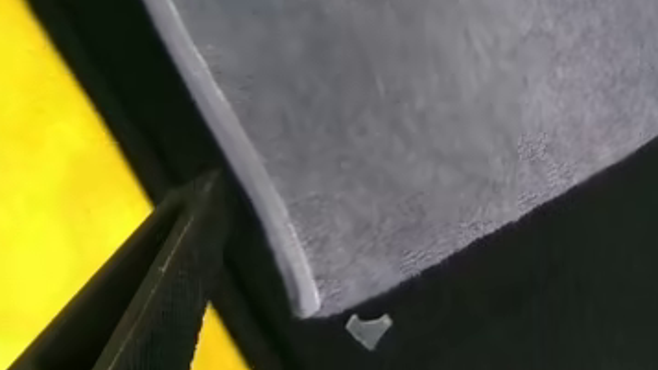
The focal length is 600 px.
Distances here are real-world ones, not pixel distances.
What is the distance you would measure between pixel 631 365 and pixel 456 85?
0.145m

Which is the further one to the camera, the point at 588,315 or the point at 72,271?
the point at 588,315

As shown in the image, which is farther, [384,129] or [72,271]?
[384,129]

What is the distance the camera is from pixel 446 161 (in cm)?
19.0

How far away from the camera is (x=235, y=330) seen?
16.6 cm

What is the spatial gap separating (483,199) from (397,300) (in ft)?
0.148

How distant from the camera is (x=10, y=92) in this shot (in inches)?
5.63

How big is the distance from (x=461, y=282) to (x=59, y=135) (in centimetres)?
12.9

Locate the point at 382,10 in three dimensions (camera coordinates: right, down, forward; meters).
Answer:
(0.016, -0.051, 0.179)

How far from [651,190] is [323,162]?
0.489ft

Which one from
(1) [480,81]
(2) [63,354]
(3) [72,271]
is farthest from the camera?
(1) [480,81]

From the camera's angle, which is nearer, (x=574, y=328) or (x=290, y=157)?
(x=290, y=157)

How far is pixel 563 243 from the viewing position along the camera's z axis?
0.218 meters

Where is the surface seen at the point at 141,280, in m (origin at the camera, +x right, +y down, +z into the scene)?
(-0.029, 0.015, 0.095)

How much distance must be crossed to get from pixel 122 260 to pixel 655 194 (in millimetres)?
220

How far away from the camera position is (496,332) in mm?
207

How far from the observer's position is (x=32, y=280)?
0.145 m

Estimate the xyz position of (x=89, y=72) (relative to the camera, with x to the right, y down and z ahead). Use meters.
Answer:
(-0.057, -0.027, 0.152)

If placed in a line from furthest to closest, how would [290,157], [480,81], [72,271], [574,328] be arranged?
[574,328], [480,81], [290,157], [72,271]

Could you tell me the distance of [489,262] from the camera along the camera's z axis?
0.673ft

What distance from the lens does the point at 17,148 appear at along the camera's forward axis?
0.472 feet

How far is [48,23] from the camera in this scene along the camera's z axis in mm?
148

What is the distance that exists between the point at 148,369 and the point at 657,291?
226 millimetres
